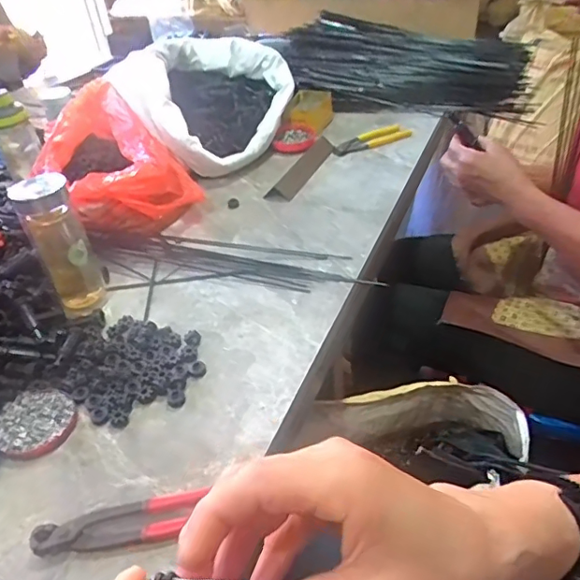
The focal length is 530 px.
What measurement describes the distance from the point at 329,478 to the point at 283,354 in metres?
0.402

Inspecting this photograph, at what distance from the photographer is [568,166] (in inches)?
30.12

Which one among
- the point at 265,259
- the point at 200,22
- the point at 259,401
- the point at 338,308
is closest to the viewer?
the point at 259,401

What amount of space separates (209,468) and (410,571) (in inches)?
12.69

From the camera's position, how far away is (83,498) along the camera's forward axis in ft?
1.582

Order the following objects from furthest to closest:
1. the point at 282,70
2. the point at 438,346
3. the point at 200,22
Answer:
the point at 200,22, the point at 282,70, the point at 438,346

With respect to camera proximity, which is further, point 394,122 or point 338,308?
point 394,122

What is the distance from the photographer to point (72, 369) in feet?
1.939

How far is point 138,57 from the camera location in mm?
953

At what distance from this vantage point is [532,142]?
2.093m

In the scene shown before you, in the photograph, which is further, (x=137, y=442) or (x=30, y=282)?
(x=30, y=282)

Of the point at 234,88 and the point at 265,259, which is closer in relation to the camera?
the point at 265,259

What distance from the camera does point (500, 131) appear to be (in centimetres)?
198.6

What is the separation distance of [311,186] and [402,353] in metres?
0.331

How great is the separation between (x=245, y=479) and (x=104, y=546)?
304mm

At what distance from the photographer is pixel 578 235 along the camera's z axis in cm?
64.8

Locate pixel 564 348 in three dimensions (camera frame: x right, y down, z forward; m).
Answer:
(0.409, 0.087, 0.784)

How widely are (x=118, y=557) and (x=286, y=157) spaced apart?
2.485 ft

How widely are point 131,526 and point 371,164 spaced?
28.13 inches

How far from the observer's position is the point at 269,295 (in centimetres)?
68.7

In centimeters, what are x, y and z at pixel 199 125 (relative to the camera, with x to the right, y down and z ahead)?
(-18.1, -32.9, 105.5)

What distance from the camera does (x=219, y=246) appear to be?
76.0cm

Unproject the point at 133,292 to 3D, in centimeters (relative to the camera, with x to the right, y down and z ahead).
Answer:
(-21.4, 0.3, 72.0)
